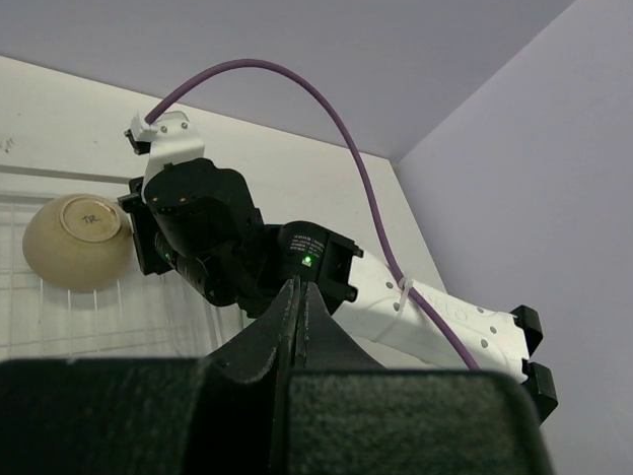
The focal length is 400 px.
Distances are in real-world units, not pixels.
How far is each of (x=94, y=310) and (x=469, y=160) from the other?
0.876 meters

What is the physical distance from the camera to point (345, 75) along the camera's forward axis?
827mm

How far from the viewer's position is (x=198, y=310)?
571mm

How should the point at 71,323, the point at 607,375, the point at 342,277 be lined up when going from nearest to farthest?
the point at 342,277 < the point at 71,323 < the point at 607,375

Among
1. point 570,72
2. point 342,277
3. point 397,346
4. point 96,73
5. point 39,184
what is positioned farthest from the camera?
point 570,72

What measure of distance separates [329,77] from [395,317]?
636mm

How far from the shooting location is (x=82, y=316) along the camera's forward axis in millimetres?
480

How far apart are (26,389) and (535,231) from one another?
963 millimetres

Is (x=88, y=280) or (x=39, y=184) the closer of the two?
(x=88, y=280)

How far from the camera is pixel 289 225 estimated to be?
33.8 centimetres

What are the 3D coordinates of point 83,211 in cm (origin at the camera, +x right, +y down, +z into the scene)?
(-25.6, -2.8, 43.4)

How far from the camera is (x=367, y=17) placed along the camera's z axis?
0.722 metres

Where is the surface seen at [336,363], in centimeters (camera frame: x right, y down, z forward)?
(0.4, 2.4, 7.6)

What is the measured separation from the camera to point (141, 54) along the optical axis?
66.8cm

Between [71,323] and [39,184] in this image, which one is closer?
[71,323]

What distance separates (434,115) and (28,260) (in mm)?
925

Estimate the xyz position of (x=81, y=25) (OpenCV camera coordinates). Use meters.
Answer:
(-0.359, -0.323, 0.604)

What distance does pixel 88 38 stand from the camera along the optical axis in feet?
2.044

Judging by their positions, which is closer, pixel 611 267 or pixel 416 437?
pixel 416 437

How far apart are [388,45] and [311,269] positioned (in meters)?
0.644

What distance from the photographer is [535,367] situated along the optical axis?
0.335 m

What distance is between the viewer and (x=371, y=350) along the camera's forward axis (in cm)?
71.9

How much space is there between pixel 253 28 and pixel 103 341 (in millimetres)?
547
